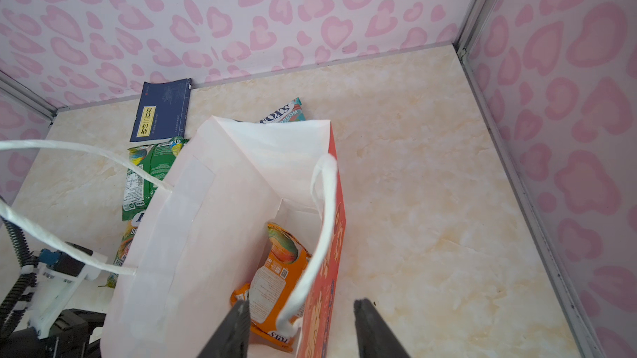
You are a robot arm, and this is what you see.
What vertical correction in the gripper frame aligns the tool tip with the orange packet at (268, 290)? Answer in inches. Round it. Shift 8 in down.
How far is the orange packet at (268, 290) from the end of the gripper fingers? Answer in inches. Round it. Estimated at 10 in.
